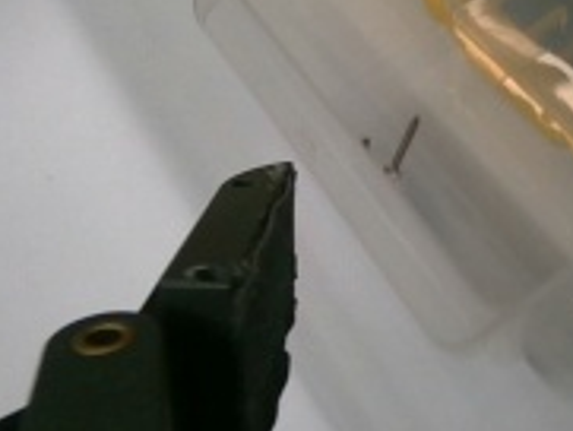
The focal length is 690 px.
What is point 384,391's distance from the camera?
232mm

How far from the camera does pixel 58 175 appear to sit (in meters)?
0.305

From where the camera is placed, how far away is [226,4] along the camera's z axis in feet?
0.577

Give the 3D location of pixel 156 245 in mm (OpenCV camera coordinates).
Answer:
(-49, 11, 278)

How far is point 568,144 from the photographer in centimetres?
23.5

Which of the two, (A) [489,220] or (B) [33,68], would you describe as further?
(B) [33,68]

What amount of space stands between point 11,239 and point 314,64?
0.144 m

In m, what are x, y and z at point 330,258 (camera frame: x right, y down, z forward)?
(0.017, 0.015, 0.254)

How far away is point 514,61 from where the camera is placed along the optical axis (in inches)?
9.18

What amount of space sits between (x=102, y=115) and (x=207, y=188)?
6.6cm

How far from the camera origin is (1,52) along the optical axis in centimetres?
34.2

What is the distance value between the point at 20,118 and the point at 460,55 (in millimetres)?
197

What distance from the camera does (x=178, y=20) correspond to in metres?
0.318

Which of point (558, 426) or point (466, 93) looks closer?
point (558, 426)

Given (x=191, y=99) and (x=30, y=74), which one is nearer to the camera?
(x=191, y=99)

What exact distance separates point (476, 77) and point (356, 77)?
0.161 feet

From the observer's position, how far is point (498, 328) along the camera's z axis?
227mm
